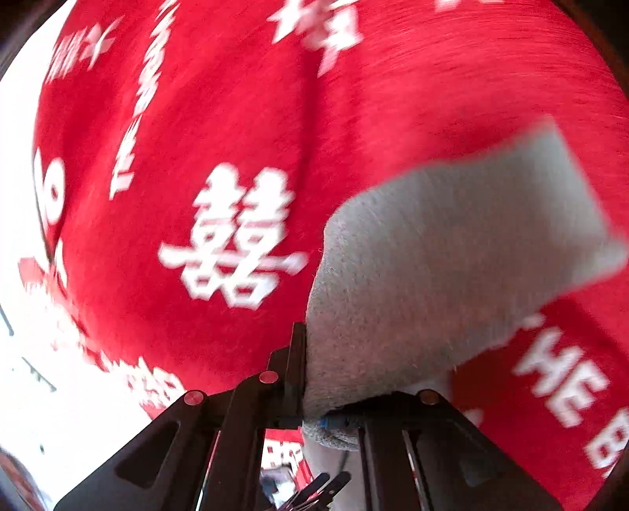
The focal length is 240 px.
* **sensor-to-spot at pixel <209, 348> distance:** 374 mm
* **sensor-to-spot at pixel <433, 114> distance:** 165 mm
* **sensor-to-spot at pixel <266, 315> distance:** 352 mm
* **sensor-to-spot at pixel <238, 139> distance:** 253 mm
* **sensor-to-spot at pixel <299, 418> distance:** 68 mm
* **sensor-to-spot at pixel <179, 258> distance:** 311 mm
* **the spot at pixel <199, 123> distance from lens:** 247 mm
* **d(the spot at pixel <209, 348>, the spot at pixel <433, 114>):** 445 mm
